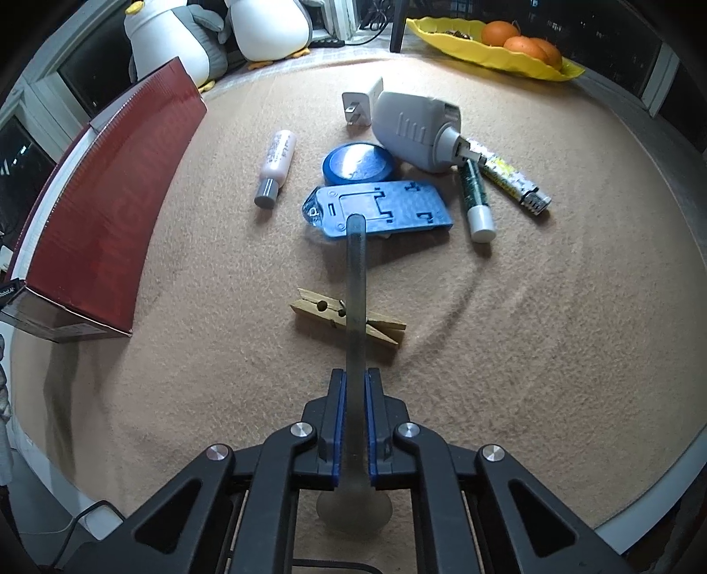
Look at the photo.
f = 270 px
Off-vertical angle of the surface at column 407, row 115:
35 deg
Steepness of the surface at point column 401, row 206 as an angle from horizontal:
10 deg
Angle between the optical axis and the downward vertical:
24 deg
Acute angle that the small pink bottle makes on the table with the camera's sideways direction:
85 deg
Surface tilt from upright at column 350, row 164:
88 deg
